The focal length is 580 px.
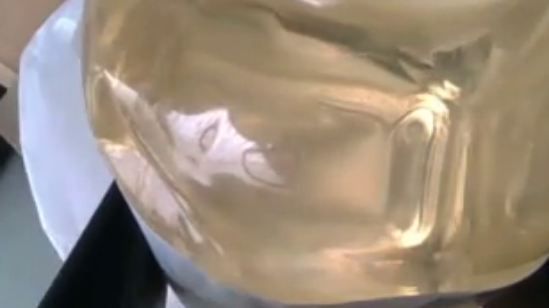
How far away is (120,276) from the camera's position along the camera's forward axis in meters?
0.086

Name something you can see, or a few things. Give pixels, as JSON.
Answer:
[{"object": "bottle", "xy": [371, 127]}]

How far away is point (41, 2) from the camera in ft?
2.200

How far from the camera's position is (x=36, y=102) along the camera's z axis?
1.141 ft

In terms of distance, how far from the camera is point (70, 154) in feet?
1.110
